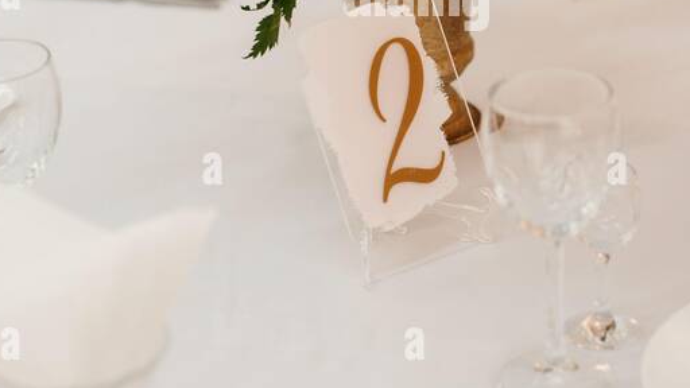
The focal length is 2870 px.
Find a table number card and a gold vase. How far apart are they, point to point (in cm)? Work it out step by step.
Table number card: pixel (379, 115), depth ≈ 188.7 cm
Gold vase: pixel (438, 49), depth ≈ 200.6 cm
Offset in the image plane ≈ 5.9 cm
Depth offset = 200.6 - 188.7 = 11.9 cm
Straight-line distance = √(offset in the image plane² + depth offset²) = √(5.9² + 11.9²) = 13.3 cm
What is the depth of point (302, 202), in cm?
197.0
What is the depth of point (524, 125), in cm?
168.0
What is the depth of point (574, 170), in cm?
169.0
